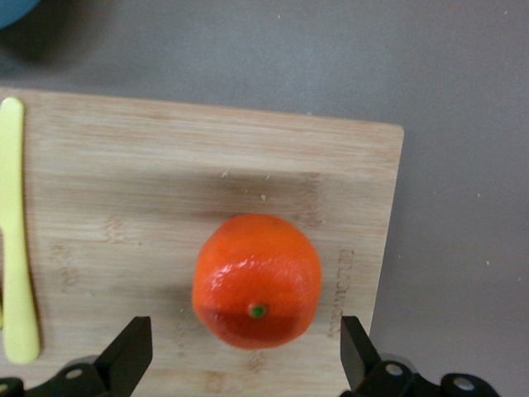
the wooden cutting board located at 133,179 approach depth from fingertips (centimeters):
4.1
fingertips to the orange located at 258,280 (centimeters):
2.5
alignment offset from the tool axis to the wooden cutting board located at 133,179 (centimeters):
7.3 left; 7.3 up
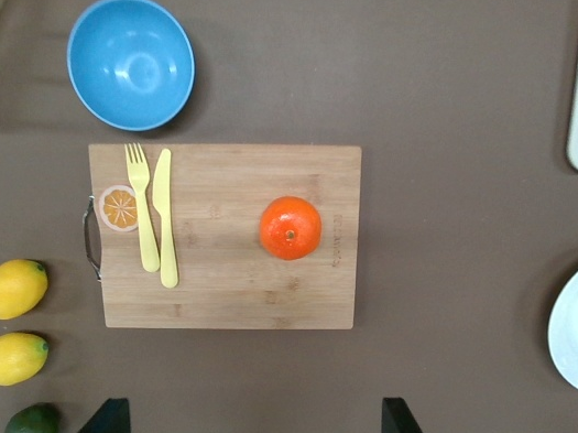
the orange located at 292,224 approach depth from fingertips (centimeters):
32.1
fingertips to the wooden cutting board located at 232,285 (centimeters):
39.4
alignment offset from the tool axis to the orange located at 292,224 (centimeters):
1.9 right; 5.9 up
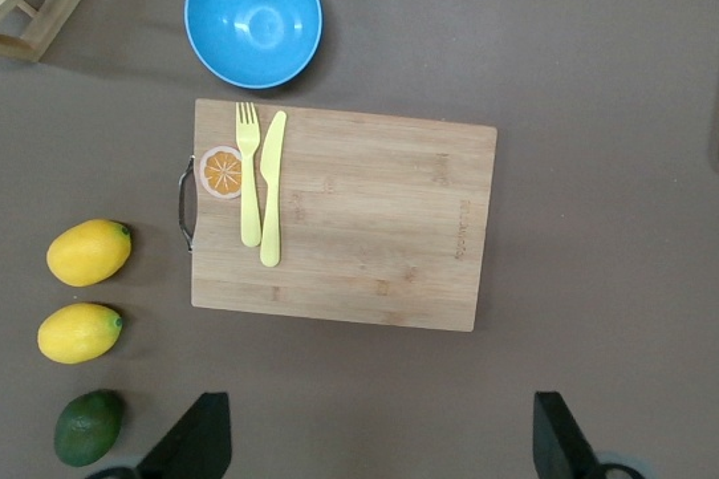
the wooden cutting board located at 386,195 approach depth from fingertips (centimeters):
41.3
